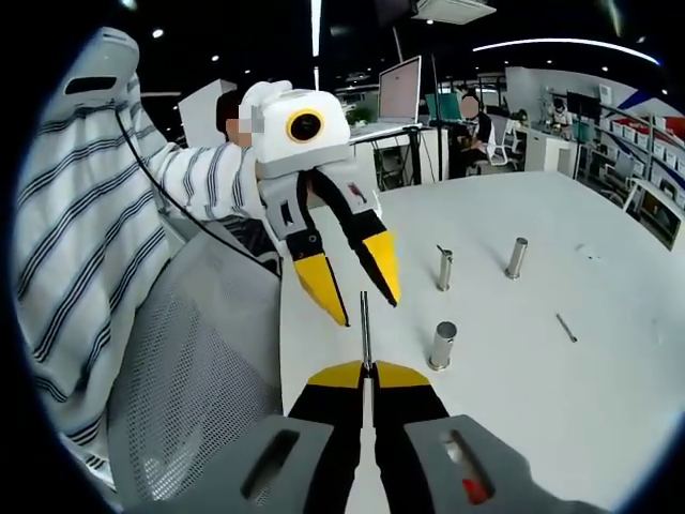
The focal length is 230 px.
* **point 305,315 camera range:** 31.5 cm
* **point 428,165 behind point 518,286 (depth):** 165.0 cm
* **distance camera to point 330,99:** 13.2 cm
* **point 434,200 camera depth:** 54.3 cm
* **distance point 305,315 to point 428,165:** 203.7 cm
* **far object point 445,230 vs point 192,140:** point 192,140
